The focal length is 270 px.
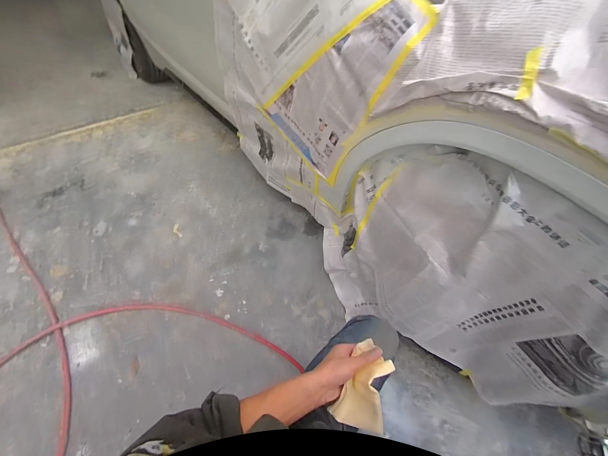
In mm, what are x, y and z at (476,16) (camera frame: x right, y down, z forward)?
(256, -314, 395)

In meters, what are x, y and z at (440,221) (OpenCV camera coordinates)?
(0.300, -0.014, 0.586)

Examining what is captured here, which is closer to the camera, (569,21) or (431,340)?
(569,21)

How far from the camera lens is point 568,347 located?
0.511 m

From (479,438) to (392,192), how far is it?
77.6cm

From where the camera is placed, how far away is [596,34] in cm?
33.8

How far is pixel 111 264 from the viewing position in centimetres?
112.2

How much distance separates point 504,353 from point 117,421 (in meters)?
1.076

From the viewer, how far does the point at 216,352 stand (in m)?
0.907

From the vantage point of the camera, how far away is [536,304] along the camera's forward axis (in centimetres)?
52.2

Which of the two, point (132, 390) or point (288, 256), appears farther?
point (288, 256)

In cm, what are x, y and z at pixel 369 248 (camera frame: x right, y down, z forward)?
(20.7, 6.5, 84.6)

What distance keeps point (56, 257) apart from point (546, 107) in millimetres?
1599

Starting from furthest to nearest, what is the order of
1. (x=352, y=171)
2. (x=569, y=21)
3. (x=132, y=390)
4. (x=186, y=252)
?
(x=186, y=252) → (x=132, y=390) → (x=352, y=171) → (x=569, y=21)

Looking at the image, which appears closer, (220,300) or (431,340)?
(431,340)

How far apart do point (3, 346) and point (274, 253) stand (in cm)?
97.9

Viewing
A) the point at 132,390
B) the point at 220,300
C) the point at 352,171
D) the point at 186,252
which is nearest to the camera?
the point at 352,171

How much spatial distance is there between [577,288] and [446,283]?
0.211 metres

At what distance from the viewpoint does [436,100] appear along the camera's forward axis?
0.465 metres

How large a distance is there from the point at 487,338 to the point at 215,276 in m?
0.927

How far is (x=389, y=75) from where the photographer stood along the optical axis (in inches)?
20.14

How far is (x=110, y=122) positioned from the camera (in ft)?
5.838

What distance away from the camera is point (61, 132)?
5.650 feet
